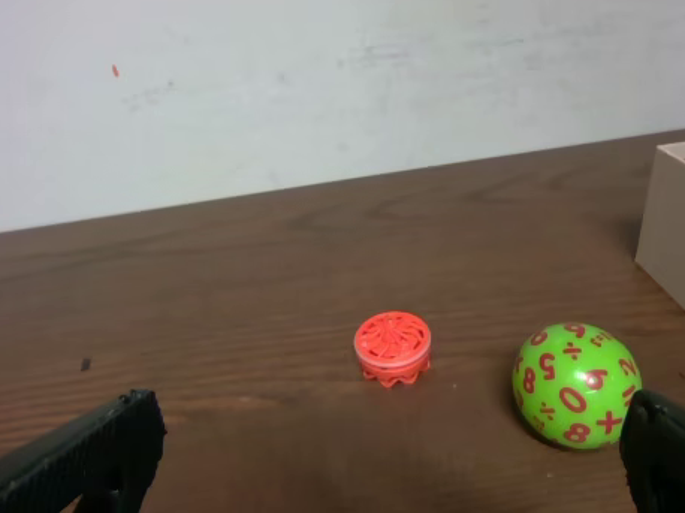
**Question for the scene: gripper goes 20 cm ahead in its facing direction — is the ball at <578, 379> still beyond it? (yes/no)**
No

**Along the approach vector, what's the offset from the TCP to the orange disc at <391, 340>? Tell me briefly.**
Something like 19.0 cm.

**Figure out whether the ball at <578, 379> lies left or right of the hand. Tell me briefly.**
Should be right.

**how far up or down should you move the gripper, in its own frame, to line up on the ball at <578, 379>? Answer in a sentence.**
For the arm to point straight at the ball at <578, 379>, its up/down shift in the gripper frame is 8.9 cm down.

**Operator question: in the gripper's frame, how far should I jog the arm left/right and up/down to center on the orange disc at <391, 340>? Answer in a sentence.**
Move the gripper 0.5 cm right and 12.6 cm down.

